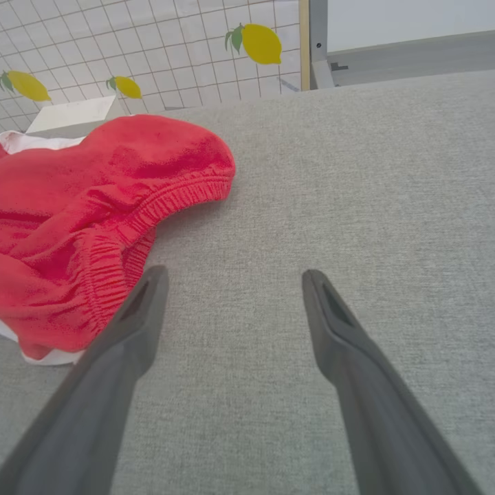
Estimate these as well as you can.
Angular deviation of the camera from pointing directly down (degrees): 37 deg
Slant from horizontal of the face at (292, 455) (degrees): 0 deg
